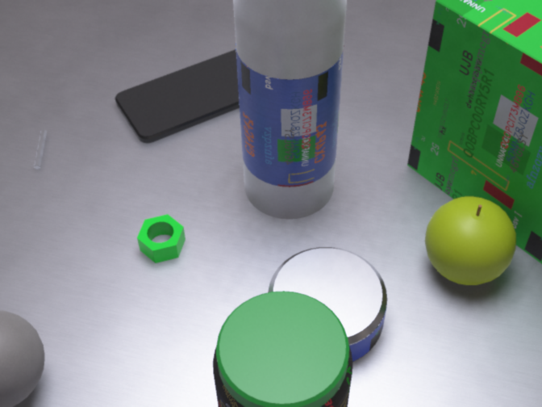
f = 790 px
(1) Distance of the jar at (x=282, y=354) from camera < 730 millimeters?
Solution: yes
(2) What's the depth of the phone at (x=181, y=98) in this frame? (Unit: millimetres) Reply in plain English.
Solution: The phone at (x=181, y=98) sits about 730 millimeters away.
(3) Is it the case that the spot at (x=283, y=71) lies farther from the camera than the spot at (x=52, y=191)?
Solution: no
(4) What's the camera's distance to the nut at (x=158, y=229)? (Unit: millimetres) Reply in plain English.
Solution: 633 millimeters from the camera.
(5) From this vantage point, how far off is the spot at (x=23, y=306)? (Unit: millimetres) Reply in plain English.
Solution: Depth: 598 millimeters.
(6) what's the real distance the phone at (x=181, y=98) to the jar at (x=282, y=354)
(Unit: millimetres) Reply in plain English.
Solution: Around 345 millimeters, point to point.
(7) camera to the spot at (x=202, y=367) distance pls
(Unit: millimetres) Reply in plain English.
Solution: 563 millimeters from the camera.
(8) How far apart, point to point, are the nut at (x=158, y=229) and the spot at (x=52, y=191)? (Unit: millimetres) Reply in plain English.
Solution: They're about 106 millimeters apart.
